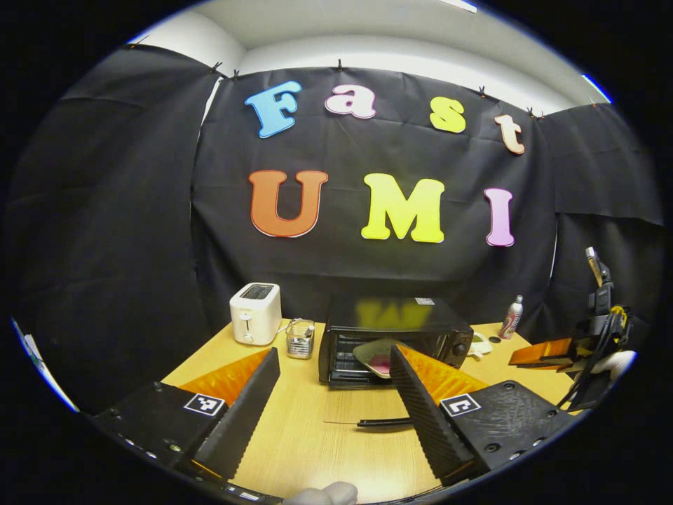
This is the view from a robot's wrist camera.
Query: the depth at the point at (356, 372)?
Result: 0.450m
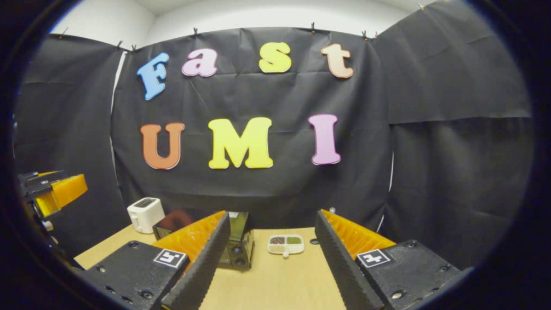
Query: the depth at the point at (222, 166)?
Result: 0.903m
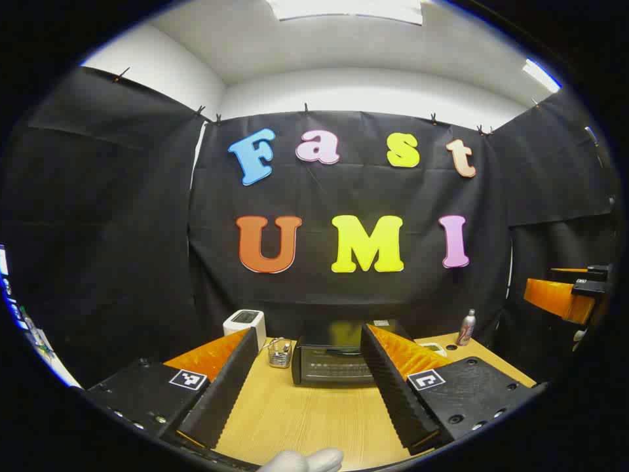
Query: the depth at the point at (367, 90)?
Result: 1.049m
